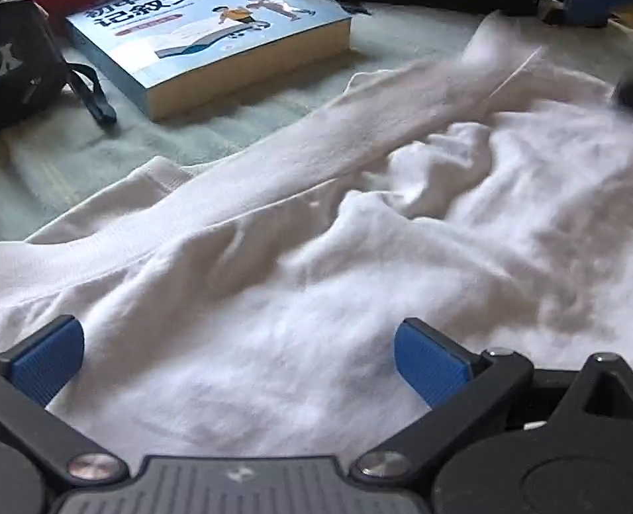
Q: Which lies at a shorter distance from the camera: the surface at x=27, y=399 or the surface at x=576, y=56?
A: The surface at x=27, y=399
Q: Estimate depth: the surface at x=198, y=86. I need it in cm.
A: 31.8 cm
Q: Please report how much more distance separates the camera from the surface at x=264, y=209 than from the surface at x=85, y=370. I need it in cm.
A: 5.7 cm
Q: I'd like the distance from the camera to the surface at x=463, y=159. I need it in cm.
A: 25.6 cm
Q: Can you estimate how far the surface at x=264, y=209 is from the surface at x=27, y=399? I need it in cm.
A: 15.2 cm
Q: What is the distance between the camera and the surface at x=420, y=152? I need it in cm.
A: 25.9 cm
